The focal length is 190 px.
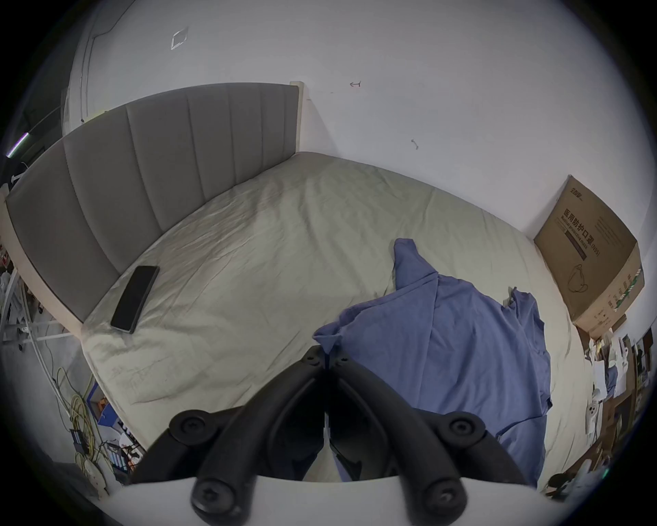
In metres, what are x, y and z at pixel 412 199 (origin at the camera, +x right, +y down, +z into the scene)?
(0.311, -0.241, 0.657)

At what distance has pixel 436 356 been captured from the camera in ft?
0.87

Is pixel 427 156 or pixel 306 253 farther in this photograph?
pixel 427 156

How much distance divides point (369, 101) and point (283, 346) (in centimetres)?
100.2

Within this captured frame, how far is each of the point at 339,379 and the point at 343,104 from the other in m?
1.05

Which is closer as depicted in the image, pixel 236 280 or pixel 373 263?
pixel 236 280

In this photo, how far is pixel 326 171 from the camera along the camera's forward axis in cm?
72.4

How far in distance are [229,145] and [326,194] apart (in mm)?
356

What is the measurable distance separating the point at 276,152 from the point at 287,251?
0.60 metres

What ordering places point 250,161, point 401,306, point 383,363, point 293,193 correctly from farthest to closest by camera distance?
point 250,161
point 293,193
point 401,306
point 383,363

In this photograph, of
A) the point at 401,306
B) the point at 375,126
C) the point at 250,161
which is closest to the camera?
the point at 401,306

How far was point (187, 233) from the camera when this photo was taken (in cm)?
39.3

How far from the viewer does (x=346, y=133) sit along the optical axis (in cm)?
83.1

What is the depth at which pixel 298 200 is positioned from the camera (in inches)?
21.13

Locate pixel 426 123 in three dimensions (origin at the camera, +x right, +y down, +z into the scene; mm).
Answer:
(447, -642, 666)

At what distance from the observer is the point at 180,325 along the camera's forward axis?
0.25m

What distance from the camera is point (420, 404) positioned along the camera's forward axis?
0.21 meters

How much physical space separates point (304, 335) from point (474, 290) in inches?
15.50

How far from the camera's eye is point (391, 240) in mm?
458

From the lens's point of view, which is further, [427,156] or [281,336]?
[427,156]

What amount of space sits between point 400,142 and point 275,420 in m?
1.03

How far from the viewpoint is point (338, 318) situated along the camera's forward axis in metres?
0.30

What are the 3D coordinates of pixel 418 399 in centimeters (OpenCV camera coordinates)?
(12.8, 19.4, 21.4)
